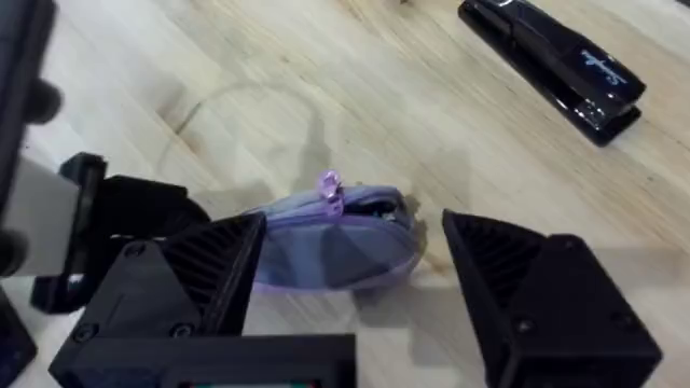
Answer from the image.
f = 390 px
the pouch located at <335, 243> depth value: 298 millimeters
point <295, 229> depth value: 296 millimeters
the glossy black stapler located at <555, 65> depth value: 318 millimeters
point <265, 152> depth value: 419 millimeters
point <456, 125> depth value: 372 millimeters
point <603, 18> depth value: 355 millimeters
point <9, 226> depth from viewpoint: 182 millimeters
